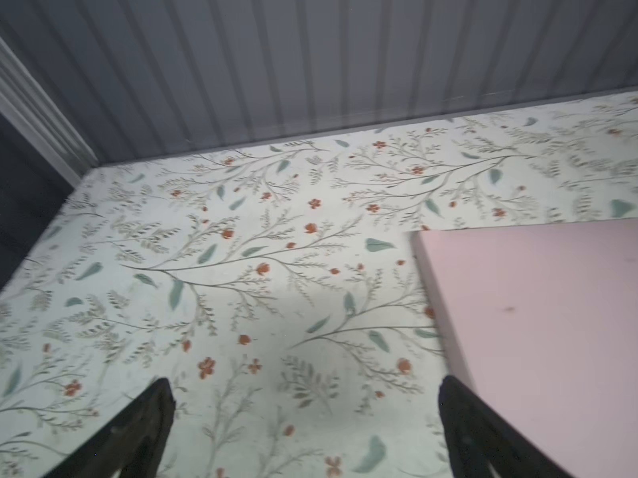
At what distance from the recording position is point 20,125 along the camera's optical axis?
15.42 inches

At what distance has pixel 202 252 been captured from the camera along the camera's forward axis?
0.321m

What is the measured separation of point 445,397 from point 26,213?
58.5 cm

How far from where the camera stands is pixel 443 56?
1.359 feet

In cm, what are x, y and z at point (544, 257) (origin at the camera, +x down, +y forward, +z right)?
(1.6, 26.4, 21.1)

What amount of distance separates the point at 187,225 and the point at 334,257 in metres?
0.204

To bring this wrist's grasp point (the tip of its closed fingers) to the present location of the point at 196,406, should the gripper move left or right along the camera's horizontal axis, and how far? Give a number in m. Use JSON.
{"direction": "left", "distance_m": 0.098}

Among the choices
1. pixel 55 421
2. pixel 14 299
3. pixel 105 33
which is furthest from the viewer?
pixel 105 33

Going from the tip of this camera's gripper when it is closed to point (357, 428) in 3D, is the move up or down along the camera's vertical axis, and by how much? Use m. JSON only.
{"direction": "down", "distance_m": 0.082}

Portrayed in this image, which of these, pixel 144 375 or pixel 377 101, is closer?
pixel 144 375

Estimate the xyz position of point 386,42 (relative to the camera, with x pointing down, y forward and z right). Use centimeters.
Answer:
(-26.6, 39.5, 9.7)

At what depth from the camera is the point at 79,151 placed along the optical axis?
46.2 cm

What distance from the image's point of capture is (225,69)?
402 mm

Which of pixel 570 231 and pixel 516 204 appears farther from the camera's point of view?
pixel 516 204

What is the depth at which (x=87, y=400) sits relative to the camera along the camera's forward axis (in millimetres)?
230

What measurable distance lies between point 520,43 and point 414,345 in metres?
0.447

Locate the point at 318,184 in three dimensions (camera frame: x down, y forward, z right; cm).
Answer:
(-7.0, 37.3, -0.1)

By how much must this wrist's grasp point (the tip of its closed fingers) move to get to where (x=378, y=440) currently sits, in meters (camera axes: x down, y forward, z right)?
(0.087, 0.104, 0.049)

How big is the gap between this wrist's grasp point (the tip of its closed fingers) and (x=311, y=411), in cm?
14.2

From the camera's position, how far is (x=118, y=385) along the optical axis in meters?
0.236

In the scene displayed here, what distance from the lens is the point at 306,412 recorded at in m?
0.212

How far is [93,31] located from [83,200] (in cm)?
22.5

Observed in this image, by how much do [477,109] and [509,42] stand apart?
0.094m

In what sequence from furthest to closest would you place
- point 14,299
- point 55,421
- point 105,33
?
point 105,33, point 14,299, point 55,421

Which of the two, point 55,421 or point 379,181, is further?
point 379,181

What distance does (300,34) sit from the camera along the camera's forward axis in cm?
37.8

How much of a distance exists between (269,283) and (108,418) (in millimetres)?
175
